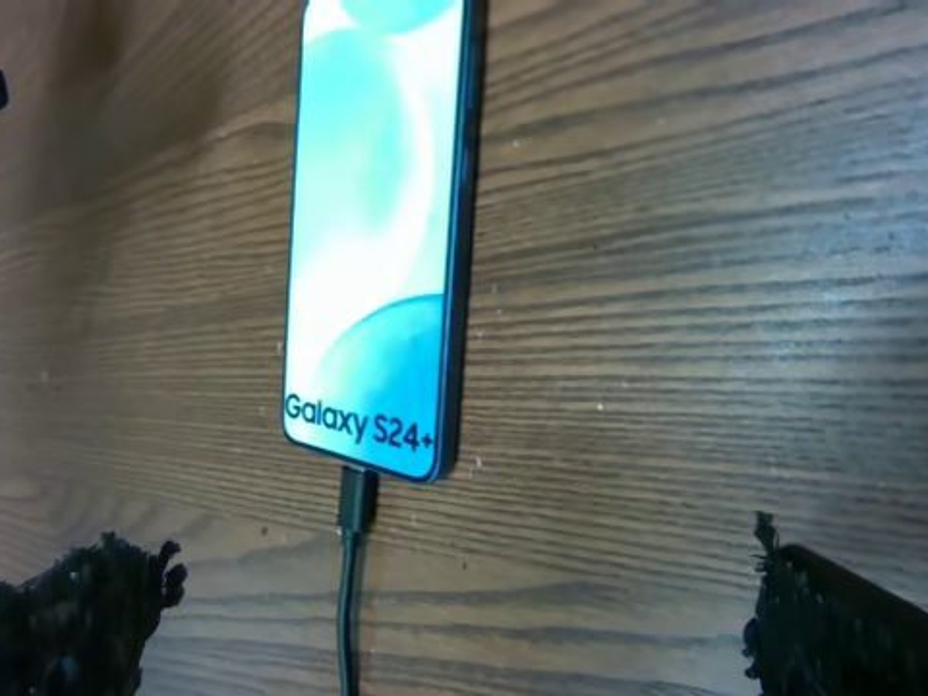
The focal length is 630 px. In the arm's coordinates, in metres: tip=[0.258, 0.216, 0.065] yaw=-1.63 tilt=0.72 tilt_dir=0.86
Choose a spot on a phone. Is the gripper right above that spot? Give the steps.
Phone: at (383, 231)
Going straight down, the gripper lands at: (643, 478)
Offset right in the picture ≈ -0.081 m
Offset up in the picture ≈ 0.069 m
Picture right, in the arm's axes = (cos(yaw), sin(yaw)) = (cos(-1.63), sin(-1.63)) = (-0.059, -0.998)
Picture up, in the arm's axes = (-sin(yaw), cos(yaw)) = (0.998, -0.059)
Move = offset right * picture right + offset up * picture up = -0.081 * (-0.059, -0.998) + 0.069 * (0.998, -0.059) = (0.074, 0.077) m
Target = tip + move = (0.258, 0.216) + (0.074, 0.077) = (0.332, 0.293) m
Length of the move = sqrt(0.074^2 + 0.077^2) = 0.107 m
Lined up (within 0.02 m)? 0.107 >= 0.02, so no
